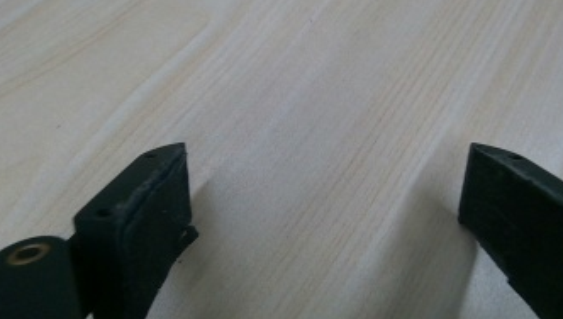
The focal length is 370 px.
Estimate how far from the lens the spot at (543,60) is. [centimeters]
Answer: Estimated at 12.5 centimeters.
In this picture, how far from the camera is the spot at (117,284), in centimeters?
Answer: Its depth is about 6.4 centimeters.
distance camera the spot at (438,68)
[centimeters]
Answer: Roughly 12.5 centimeters.
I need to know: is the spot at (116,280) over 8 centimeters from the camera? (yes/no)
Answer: No
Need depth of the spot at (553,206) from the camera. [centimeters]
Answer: 6.3 centimeters, roughly.
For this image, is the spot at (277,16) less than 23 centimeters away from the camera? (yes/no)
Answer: Yes
